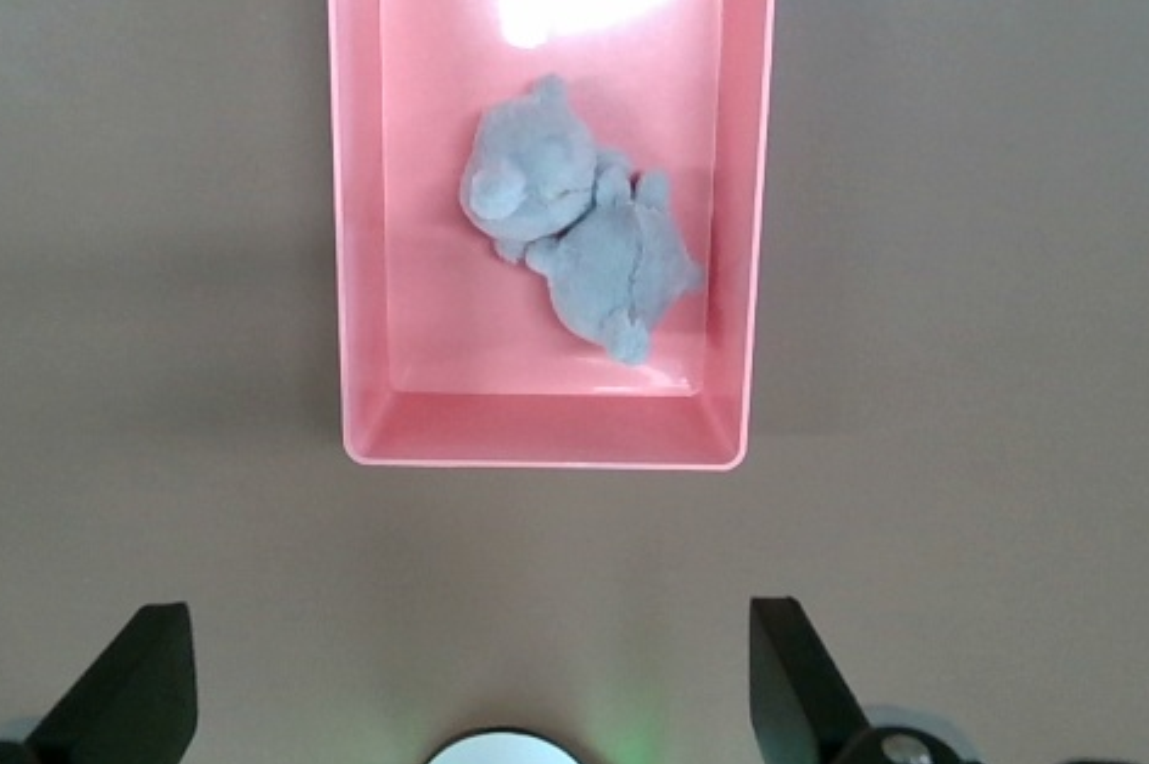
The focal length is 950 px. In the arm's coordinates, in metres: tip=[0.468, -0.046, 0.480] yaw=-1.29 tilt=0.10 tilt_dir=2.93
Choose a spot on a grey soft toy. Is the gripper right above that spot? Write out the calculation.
Grey soft toy: at (578, 246)
Spot straight below the gripper: (541, 231)
Error right in the picture: about 0.023 m
Error up in the picture: about -0.012 m
Picture right, in the arm's axes = (cos(yaw), sin(yaw)) = (cos(-1.29), sin(-1.29)) = (0.277, -0.961)
Picture up, in the arm's axes = (-sin(yaw), cos(yaw)) = (0.961, 0.277)
Move = error right * picture right + error up * picture up = 0.023 * (0.277, -0.961) + (-0.012) * (0.961, 0.277) = (-0.005, -0.025) m
New position = tip + move = (0.468, -0.046) + (-0.005, -0.025) = (0.463, -0.071) m
Length of the move = sqrt((-0.005)^2 + (-0.025)^2) = 0.025 m
Lined up (within 0.02 m)? 0.025 >= 0.02, so no
